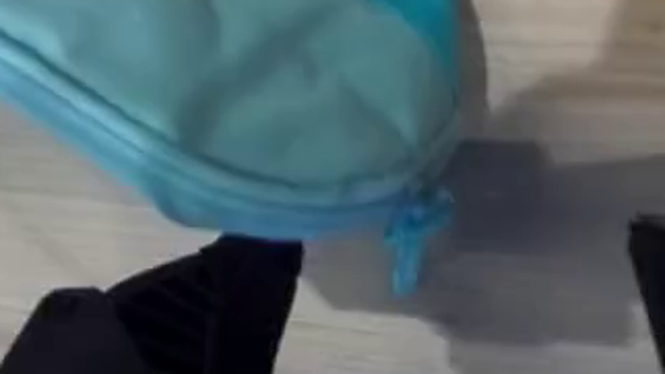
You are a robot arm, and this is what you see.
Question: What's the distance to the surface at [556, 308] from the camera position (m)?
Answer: 0.228 meters.

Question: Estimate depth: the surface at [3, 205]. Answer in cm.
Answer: 29.3 centimeters.

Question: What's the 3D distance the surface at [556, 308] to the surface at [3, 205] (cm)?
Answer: 19.9 centimeters.

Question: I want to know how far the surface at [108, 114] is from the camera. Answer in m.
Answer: 0.154 meters.

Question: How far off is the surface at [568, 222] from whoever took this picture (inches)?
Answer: 8.6 inches.

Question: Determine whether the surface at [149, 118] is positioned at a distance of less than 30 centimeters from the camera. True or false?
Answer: True.

